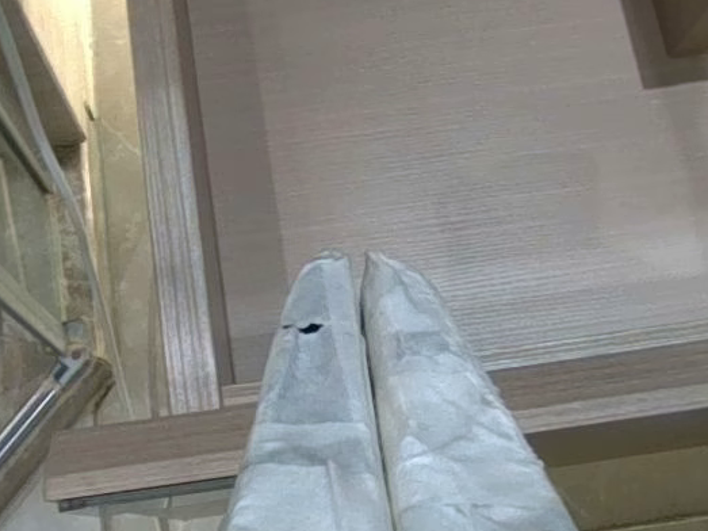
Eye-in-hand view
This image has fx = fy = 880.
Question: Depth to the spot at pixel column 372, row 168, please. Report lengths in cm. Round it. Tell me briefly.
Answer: It's roughly 46 cm from the lens.

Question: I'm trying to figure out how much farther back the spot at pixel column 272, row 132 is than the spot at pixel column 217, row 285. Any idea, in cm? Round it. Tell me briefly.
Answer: 10 cm.

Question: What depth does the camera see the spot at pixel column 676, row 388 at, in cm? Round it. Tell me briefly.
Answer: Its depth is about 23 cm.

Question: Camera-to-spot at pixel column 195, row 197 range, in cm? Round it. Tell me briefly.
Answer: Approximately 31 cm.

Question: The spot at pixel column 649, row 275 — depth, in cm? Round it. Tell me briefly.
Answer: It's roughly 45 cm from the lens.

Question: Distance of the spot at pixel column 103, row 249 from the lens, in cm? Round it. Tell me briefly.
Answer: Approximately 70 cm.

